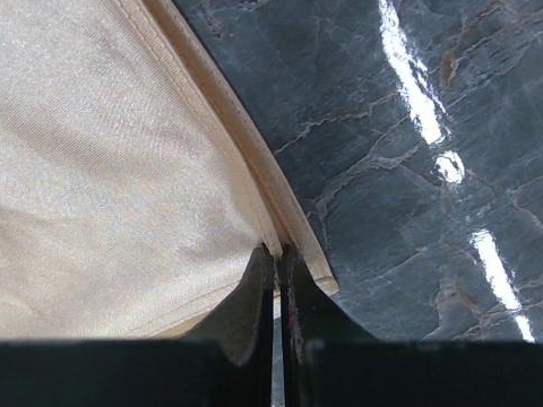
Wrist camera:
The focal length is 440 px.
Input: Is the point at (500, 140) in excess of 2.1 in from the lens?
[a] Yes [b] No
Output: [a] Yes
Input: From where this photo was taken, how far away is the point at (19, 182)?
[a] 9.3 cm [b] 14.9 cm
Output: [b] 14.9 cm
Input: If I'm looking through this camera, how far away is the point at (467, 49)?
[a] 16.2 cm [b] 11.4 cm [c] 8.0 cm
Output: [b] 11.4 cm
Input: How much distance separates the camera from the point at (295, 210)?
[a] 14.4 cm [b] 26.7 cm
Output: [a] 14.4 cm
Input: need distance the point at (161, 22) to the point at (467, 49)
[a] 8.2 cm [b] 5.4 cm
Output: [a] 8.2 cm
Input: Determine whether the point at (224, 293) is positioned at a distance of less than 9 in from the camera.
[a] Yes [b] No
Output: [a] Yes
